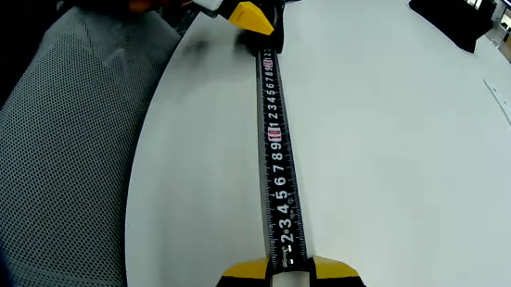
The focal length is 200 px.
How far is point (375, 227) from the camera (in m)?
0.132
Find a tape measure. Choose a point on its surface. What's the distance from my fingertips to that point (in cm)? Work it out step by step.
Where the fingertips would meet: at (290, 256), depth ≈ 12.5 cm
Tape measure: at (284, 226), depth ≈ 12.1 cm
Forward = object depth − fingertip depth = 12.1 − 12.5 = -0.4 cm
Right of the fingertips ≈ -0.4 cm
Down from the fingertips ≈ -2.4 cm
Distance = √(forward² + right² + down²) = √((-0.4)² + (-0.4)² + (-2.4)²) = 2.5 cm
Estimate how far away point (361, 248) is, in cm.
12.7
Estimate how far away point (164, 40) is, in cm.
24.3
